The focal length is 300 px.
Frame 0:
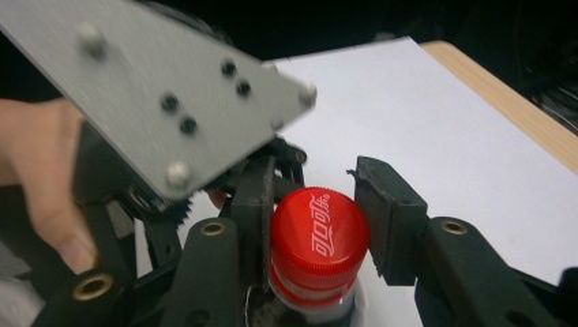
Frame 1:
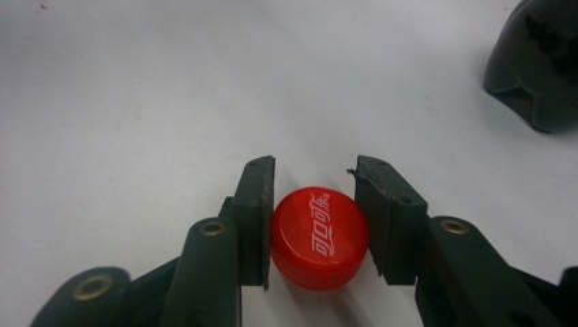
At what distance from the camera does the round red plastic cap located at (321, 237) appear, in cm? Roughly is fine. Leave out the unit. 7
